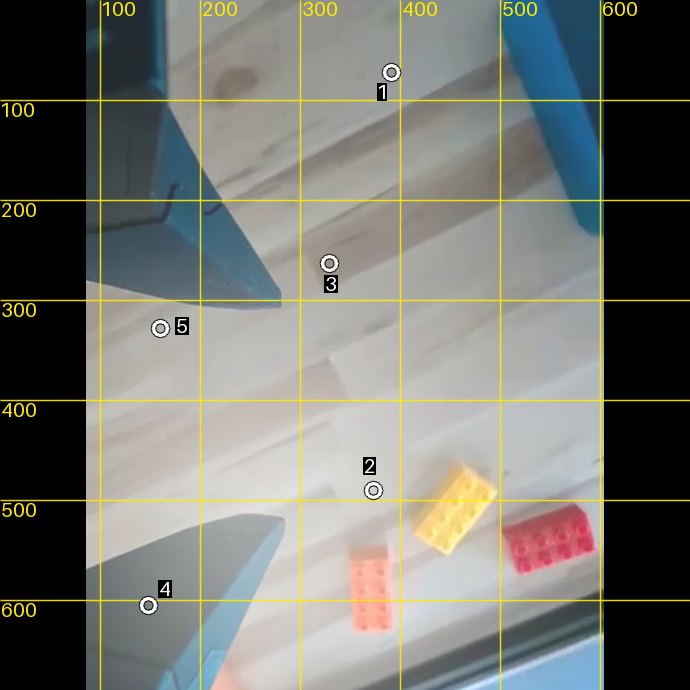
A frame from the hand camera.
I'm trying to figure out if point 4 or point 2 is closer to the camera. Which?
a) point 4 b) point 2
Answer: a
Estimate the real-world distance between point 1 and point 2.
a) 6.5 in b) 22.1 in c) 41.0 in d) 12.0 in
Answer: d
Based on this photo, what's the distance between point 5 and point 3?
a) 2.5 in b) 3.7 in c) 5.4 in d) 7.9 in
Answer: c
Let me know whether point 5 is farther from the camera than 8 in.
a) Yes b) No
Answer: a
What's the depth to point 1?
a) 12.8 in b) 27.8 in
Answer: a
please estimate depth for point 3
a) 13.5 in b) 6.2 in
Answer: a
